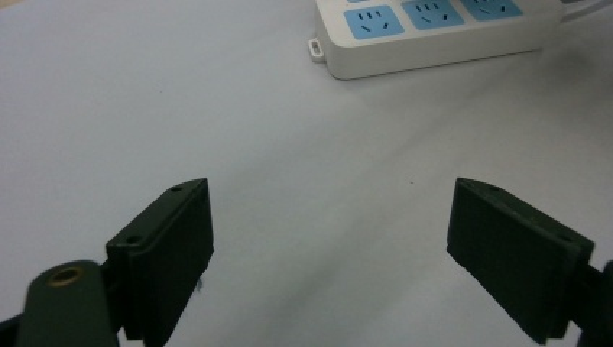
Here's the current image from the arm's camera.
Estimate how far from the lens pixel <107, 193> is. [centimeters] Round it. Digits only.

18

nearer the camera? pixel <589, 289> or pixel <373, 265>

pixel <589, 289>

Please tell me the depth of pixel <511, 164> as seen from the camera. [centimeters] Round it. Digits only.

18

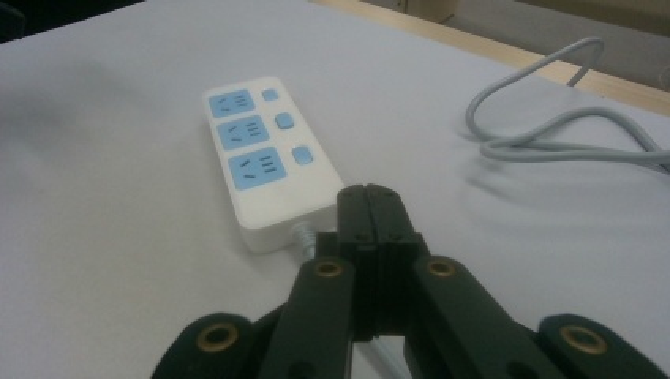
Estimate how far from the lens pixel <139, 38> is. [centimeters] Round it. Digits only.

43

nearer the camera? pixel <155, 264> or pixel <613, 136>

pixel <155, 264>

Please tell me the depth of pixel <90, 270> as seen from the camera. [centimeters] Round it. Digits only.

22

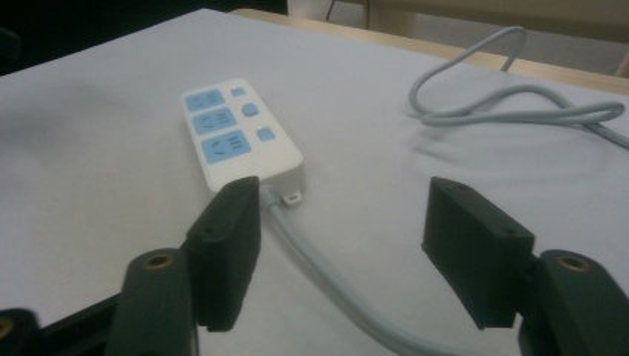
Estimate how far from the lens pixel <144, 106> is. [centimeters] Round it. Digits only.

37

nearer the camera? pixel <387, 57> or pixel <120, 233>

pixel <120, 233>

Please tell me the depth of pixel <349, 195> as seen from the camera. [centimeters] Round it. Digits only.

25

